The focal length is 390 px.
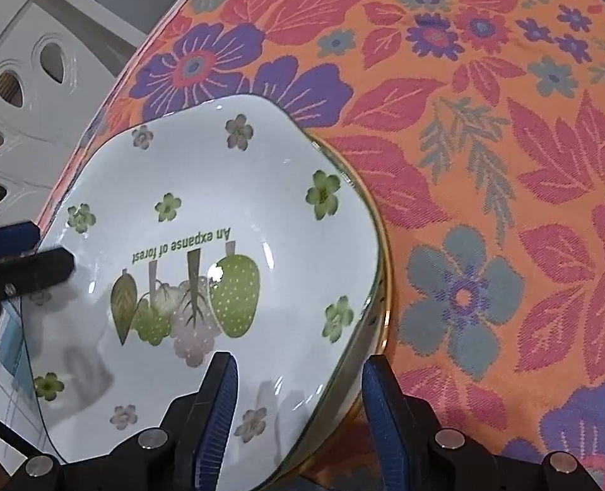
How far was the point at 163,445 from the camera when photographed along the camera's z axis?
0.235 ft

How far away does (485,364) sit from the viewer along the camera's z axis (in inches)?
6.05

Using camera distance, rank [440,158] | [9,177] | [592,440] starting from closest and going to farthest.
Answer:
[592,440], [440,158], [9,177]

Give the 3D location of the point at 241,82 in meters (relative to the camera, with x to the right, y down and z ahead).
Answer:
(-0.042, -0.115, 0.255)

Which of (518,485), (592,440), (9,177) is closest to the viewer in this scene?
(518,485)

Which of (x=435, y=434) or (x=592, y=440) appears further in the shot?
(x=592, y=440)

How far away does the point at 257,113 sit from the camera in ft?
0.582

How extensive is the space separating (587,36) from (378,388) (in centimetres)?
28.0

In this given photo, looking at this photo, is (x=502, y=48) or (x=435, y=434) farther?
(x=502, y=48)

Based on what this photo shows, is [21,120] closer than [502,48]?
No

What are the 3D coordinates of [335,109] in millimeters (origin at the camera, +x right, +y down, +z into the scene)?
(20, -82, 223)

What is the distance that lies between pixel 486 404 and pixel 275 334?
9.8 centimetres

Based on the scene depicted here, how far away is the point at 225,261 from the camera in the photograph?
185 mm

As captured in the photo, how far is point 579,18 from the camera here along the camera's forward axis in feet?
0.652

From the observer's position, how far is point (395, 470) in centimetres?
7.6

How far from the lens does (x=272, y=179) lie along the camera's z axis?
0.179 meters

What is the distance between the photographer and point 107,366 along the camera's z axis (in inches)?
7.13

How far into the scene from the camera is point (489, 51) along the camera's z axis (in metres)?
0.209

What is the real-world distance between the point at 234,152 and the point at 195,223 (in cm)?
4.2

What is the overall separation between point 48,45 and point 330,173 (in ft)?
1.375

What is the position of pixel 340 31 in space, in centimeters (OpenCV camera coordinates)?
(2.8, -15.4, 24.7)

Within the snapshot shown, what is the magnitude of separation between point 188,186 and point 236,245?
0.048m

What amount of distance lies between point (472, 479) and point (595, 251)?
151 mm
